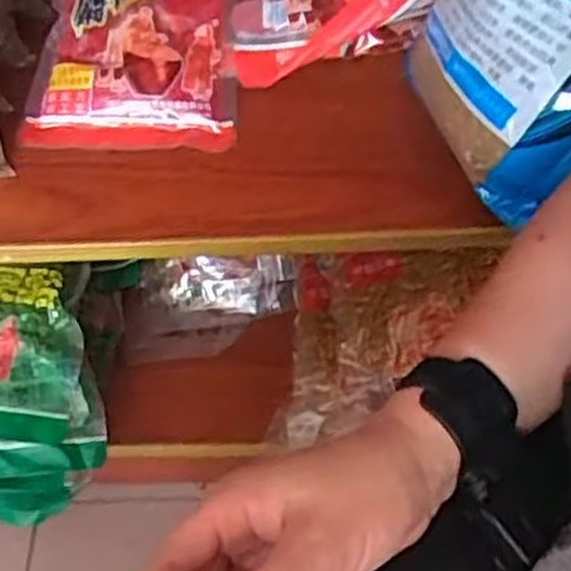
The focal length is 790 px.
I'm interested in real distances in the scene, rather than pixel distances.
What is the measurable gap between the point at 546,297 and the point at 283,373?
46.3 cm

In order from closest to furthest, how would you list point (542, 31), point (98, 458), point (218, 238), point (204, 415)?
point (542, 31)
point (218, 238)
point (98, 458)
point (204, 415)

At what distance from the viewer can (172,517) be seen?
32.70 inches

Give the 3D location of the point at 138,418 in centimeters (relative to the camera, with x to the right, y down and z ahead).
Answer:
(-14.6, 13.2, 78.2)

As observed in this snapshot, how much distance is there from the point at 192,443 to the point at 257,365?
108 mm

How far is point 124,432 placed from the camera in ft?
2.537

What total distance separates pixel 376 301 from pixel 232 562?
37.2 cm

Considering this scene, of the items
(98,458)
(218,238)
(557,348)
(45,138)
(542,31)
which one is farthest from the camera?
(98,458)

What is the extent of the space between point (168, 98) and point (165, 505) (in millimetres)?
447

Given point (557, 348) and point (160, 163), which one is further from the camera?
point (160, 163)

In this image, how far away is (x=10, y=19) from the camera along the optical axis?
0.627 m

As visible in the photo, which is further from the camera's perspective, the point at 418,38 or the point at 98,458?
the point at 98,458

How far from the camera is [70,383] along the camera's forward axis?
67.4cm

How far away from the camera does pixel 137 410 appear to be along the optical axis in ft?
2.578

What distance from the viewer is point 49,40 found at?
2.084 feet

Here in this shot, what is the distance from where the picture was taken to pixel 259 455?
788 millimetres

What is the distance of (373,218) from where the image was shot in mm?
565

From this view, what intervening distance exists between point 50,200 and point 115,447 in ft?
1.021

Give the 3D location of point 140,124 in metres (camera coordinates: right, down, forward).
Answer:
(-0.113, -0.126, 0.611)

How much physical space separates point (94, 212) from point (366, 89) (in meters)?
0.232

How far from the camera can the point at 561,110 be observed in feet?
1.599

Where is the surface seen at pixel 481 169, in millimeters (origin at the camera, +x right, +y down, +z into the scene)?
(126, -75, 527)

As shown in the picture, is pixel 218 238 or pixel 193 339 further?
pixel 193 339
